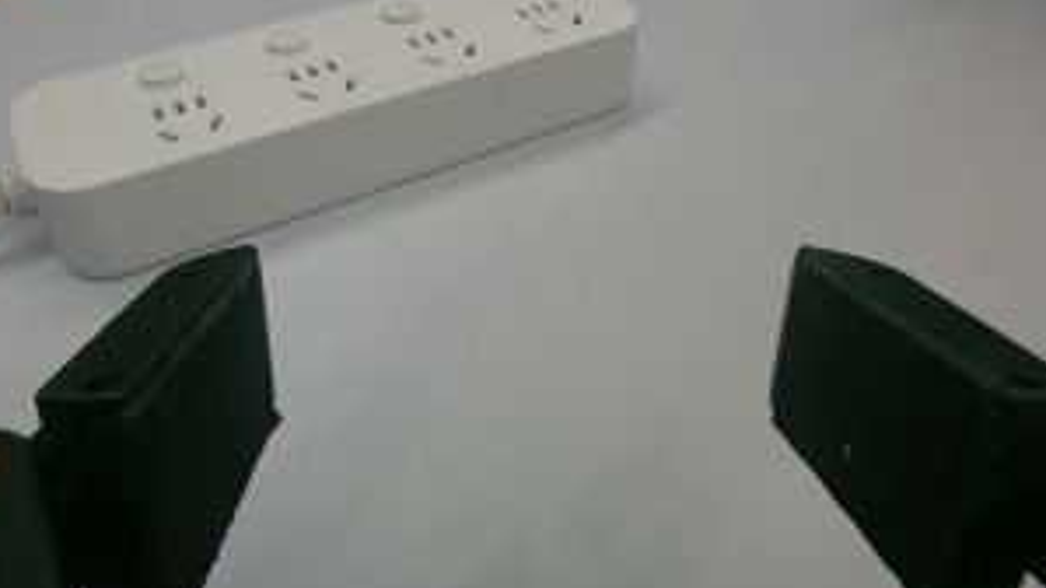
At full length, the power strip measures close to 0.193 m.
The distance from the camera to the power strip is 0.216 m.
